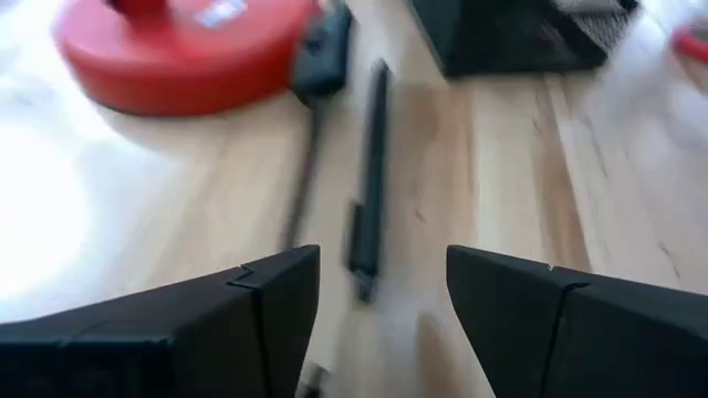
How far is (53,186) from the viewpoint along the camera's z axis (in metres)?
0.163

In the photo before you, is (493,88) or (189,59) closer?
(189,59)

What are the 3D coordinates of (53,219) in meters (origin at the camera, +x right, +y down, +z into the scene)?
(-0.130, 0.007, 0.152)

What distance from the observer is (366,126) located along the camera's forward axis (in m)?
0.192

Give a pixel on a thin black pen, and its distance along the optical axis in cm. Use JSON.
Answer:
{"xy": [371, 182], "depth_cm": 16.1}

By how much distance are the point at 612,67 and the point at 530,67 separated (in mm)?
62

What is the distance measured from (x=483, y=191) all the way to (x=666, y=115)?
132mm

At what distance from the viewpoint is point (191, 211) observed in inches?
6.14

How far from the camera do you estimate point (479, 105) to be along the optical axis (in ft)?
0.675

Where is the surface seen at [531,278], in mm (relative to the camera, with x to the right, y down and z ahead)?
(34, 15, 70)

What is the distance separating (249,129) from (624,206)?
0.185 m

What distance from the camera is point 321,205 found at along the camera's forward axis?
0.524 ft

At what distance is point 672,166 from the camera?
0.179 m

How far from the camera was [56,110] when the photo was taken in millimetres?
196

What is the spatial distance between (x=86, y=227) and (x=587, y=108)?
0.262m

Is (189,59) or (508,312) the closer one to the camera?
(508,312)

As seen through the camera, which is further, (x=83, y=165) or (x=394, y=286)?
(x=83, y=165)

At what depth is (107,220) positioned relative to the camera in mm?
152
